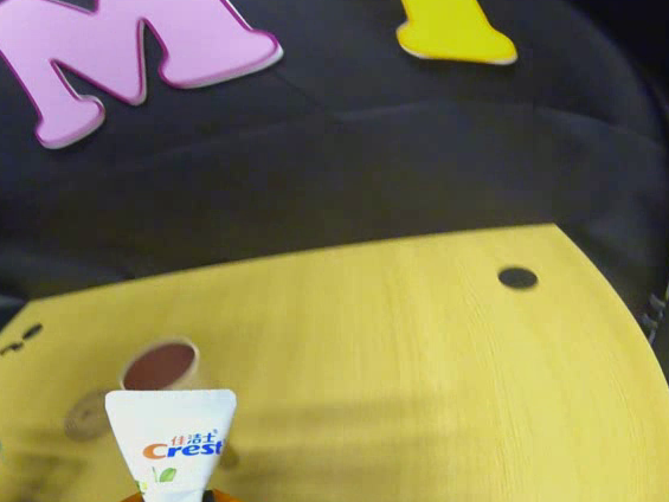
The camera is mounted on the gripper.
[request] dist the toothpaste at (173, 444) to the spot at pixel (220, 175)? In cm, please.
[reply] 46.0 centimetres
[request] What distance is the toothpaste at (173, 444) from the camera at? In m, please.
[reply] 0.099 metres
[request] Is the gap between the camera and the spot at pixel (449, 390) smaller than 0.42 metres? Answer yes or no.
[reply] yes
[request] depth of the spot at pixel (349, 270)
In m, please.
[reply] 0.550 metres
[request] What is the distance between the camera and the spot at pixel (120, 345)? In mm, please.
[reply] 482 millimetres
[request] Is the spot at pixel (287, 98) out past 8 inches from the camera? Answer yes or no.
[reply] yes
